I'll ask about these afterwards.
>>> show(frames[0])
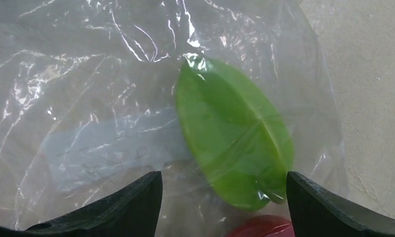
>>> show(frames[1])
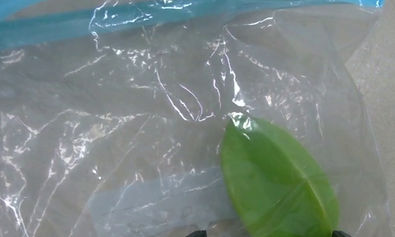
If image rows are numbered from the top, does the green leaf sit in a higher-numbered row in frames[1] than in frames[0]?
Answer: Yes
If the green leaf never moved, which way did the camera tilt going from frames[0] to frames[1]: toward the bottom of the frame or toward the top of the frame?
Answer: Toward the top of the frame
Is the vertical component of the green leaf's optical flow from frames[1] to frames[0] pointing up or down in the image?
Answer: Up
